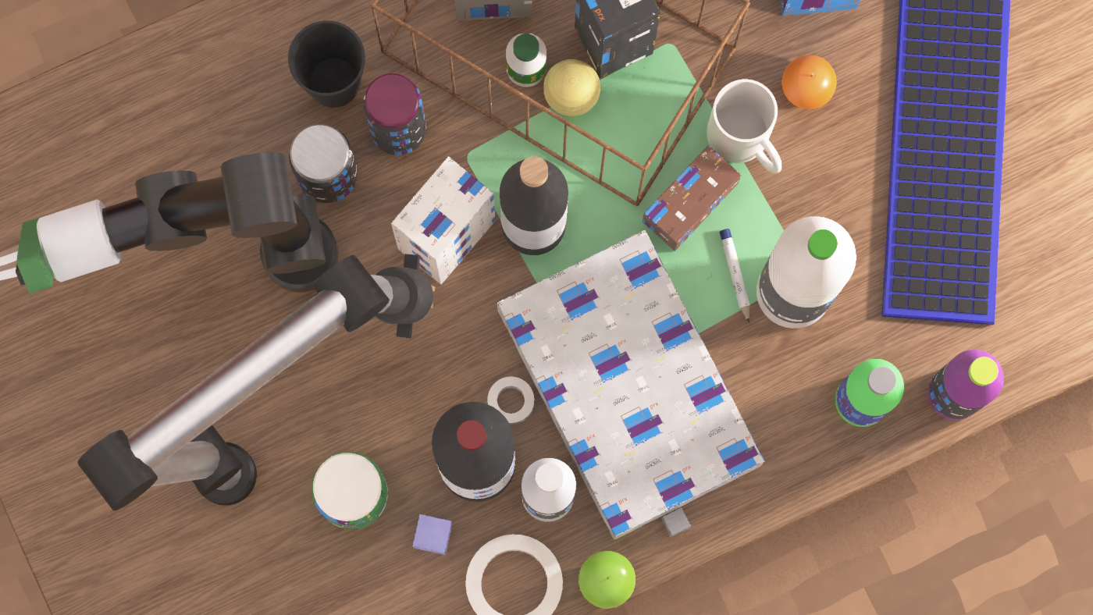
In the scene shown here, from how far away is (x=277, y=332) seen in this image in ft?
8.603

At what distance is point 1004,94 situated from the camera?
3.089 meters

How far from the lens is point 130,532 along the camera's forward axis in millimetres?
3016

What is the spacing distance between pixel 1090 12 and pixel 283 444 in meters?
1.082

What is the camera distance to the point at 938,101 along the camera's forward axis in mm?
3084

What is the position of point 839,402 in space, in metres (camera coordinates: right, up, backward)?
(0.336, -0.109, -3.007)

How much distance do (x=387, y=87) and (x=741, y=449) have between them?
22.54 inches

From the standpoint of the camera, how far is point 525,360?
2.996 meters

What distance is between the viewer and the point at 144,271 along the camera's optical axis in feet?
10.051

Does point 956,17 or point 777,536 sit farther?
point 777,536

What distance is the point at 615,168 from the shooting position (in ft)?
10.124

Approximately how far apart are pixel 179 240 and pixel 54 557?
16.74 inches

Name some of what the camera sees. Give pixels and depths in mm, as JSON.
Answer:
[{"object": "box", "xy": [444, 219], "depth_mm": 2908}]

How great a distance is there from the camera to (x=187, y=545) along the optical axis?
3014 millimetres

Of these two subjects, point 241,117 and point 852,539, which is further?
point 852,539

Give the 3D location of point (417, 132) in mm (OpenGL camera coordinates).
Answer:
(-149, 202, -3016)

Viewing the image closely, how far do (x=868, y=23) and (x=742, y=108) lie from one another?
185mm

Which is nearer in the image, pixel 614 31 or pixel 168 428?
pixel 168 428
